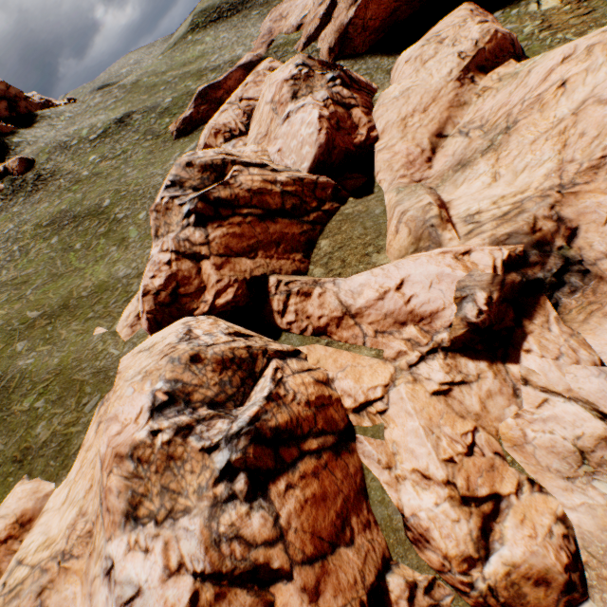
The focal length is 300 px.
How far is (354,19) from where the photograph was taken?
34625 mm

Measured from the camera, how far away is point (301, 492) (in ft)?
36.7

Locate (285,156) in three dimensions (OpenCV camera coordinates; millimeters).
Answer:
(-1634, -12945, 26812)

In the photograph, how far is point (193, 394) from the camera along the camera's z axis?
12.9m

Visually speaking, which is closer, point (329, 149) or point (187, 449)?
point (187, 449)

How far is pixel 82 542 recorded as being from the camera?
1271cm

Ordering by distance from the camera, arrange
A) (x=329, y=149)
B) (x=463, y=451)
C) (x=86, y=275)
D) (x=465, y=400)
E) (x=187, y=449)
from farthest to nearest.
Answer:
1. (x=86, y=275)
2. (x=329, y=149)
3. (x=465, y=400)
4. (x=463, y=451)
5. (x=187, y=449)

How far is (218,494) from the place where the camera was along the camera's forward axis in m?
10.3

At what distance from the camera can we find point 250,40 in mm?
49938

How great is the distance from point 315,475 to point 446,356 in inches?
317

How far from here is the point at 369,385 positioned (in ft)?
49.8

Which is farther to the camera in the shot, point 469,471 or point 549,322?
point 549,322

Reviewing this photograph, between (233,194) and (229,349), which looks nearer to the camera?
(229,349)

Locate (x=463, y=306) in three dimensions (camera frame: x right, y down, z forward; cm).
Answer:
(746, 16, 1417)

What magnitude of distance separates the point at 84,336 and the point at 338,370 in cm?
2081

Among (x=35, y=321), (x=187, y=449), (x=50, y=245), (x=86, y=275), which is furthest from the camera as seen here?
(x=50, y=245)

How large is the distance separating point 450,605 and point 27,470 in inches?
933

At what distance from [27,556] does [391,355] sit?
19842mm

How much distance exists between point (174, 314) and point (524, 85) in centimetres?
2584

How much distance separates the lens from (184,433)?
11281 millimetres

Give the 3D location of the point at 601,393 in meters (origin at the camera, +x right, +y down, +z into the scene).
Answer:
(11.06, 3.32, 11.26)

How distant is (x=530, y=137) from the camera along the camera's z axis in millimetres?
17031

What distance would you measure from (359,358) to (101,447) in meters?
12.7
